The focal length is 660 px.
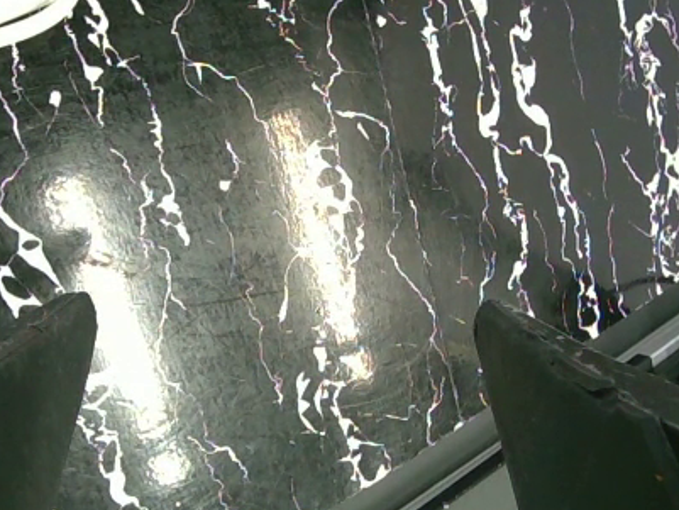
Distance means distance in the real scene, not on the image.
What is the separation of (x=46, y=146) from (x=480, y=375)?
0.300 meters

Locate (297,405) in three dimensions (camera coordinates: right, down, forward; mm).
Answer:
(-24, 83, 365)

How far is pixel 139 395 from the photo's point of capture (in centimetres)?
31.5

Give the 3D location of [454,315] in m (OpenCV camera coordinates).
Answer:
(0.072, 0.038, 0.426)

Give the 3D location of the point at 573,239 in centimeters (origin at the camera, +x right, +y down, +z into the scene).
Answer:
(16.7, -1.1, 48.4)

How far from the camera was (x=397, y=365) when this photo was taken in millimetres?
402

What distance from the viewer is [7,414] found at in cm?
10.0

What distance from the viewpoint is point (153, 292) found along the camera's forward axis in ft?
1.034

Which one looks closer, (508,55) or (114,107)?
(114,107)

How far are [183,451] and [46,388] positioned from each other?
228 mm

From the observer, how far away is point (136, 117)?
0.997 ft

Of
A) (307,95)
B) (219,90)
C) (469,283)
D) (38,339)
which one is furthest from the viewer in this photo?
(469,283)

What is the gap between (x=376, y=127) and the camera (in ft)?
1.252

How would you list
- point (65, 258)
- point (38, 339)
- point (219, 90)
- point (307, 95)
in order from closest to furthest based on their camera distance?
point (38, 339) < point (65, 258) < point (219, 90) < point (307, 95)

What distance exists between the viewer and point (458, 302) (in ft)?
1.398

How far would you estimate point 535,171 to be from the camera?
0.457 m

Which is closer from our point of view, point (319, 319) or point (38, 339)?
point (38, 339)

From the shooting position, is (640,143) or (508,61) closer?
(508,61)

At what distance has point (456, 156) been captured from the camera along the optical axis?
1.366 ft

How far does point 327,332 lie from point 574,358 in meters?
0.269

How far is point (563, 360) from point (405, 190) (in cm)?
29.2

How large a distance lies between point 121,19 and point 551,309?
1.119 feet

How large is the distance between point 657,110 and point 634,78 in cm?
3.8
